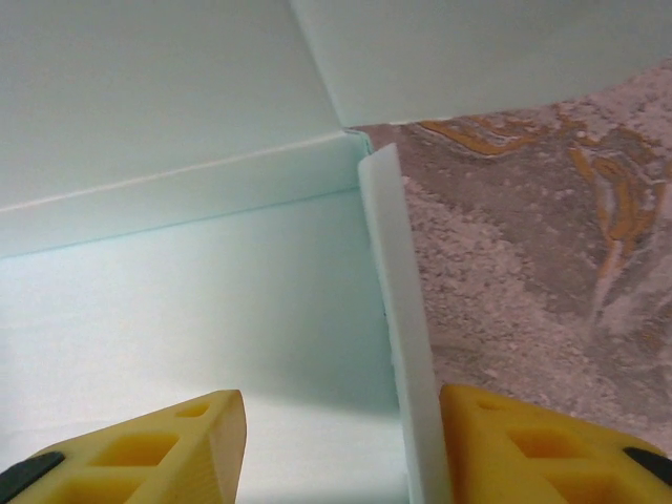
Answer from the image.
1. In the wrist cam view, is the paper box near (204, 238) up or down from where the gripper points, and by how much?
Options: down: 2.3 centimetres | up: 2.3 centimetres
up: 2.3 centimetres
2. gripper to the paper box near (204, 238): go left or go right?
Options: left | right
left
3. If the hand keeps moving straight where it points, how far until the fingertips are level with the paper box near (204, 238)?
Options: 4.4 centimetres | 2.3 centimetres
4.4 centimetres
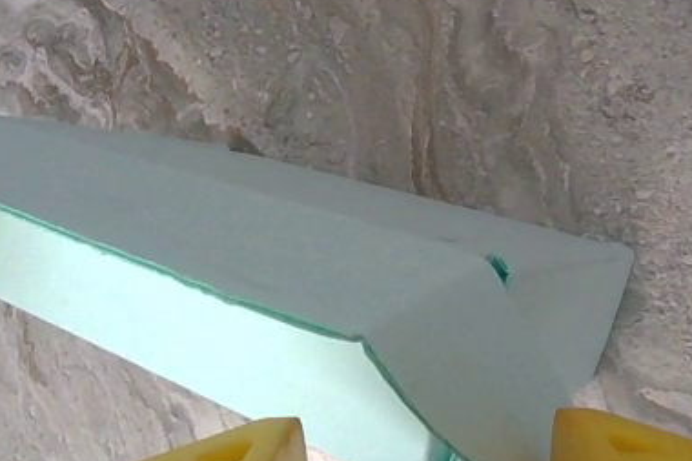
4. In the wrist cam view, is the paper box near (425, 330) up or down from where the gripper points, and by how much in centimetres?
Up: 1.3 centimetres.
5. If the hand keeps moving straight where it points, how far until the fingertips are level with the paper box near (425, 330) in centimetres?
0.7 centimetres.
